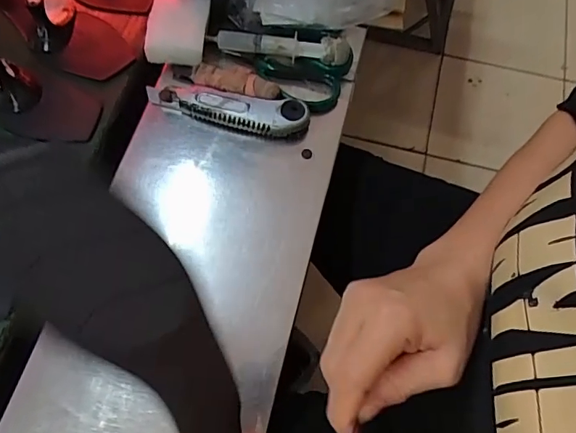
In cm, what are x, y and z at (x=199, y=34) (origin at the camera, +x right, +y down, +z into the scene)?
(-8.8, -18.1, 46.6)

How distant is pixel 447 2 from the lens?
6.163ft

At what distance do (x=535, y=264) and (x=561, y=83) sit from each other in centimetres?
169.6

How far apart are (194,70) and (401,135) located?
43.72 inches

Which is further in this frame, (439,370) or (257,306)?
(257,306)

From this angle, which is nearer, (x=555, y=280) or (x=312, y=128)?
(x=555, y=280)

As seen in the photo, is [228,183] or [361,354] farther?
[228,183]

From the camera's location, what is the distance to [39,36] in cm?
50.9

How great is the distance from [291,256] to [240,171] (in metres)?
0.097

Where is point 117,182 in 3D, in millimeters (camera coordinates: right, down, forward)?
(-157, -31, 430)

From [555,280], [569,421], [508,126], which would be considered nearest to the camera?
[569,421]

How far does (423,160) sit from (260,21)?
41.30 inches

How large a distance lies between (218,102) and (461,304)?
0.291 metres

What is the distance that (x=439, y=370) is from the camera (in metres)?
0.273

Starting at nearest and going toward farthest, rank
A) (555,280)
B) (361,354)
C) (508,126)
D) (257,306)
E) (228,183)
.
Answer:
(555,280), (361,354), (257,306), (228,183), (508,126)

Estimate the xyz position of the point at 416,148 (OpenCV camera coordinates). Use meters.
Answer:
(0.399, -0.211, 1.459)

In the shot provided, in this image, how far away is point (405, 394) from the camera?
0.900 ft

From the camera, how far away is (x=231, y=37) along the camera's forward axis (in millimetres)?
476

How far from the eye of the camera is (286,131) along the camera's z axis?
454 millimetres

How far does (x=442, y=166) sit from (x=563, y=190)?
124.6 centimetres

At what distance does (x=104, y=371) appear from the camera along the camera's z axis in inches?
8.59

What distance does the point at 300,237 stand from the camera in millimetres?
427

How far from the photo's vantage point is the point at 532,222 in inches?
10.28
